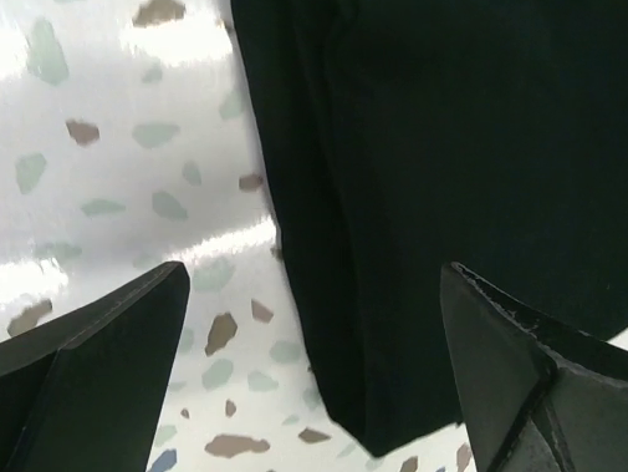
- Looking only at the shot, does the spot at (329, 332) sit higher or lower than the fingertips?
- lower
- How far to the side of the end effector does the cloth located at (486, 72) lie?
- right by 7.3 centimetres
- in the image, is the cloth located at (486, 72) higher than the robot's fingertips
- yes
